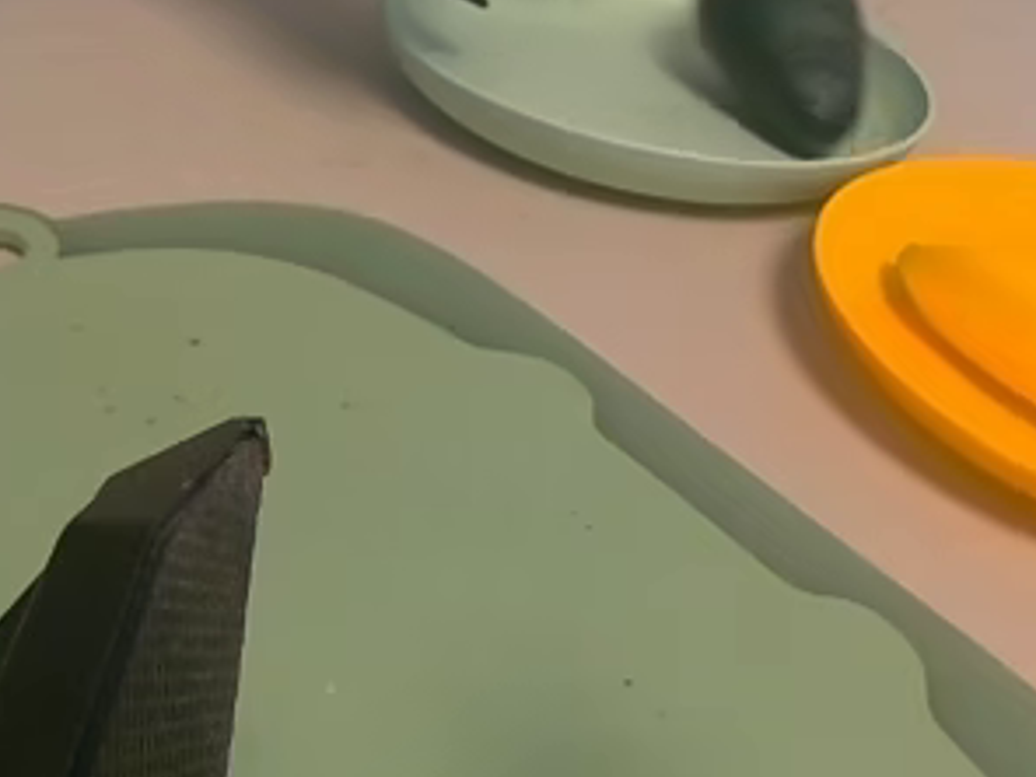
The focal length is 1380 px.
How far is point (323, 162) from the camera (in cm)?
37.4
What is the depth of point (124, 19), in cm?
42.5
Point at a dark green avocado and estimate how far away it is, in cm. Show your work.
Location: (782, 29)
Edges: (722, 72), (859, 3)
Span in the image = sqrt((859 - 722)^2 + (72 - 3)^2) = 153 px
True span: about 4.7 cm
Distance from the camera = focal length * true span / span in the image = 1380 * 4.7 / 153 = 42.4 cm
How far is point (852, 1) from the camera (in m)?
0.421
